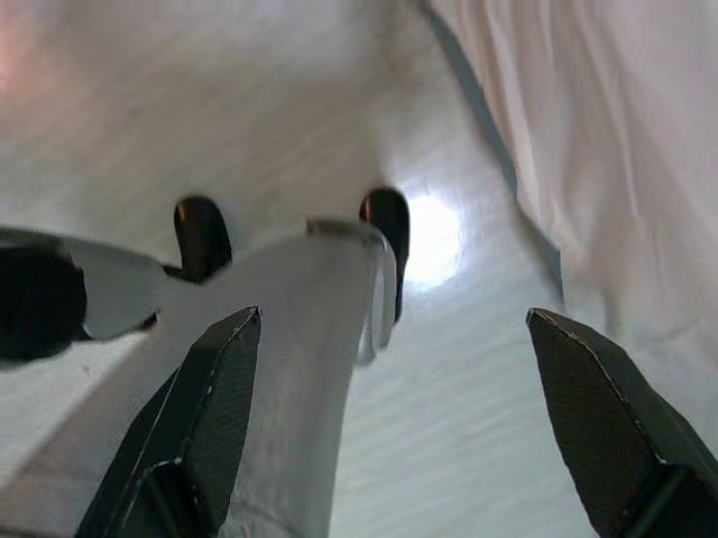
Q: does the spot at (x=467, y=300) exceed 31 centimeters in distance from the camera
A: Yep
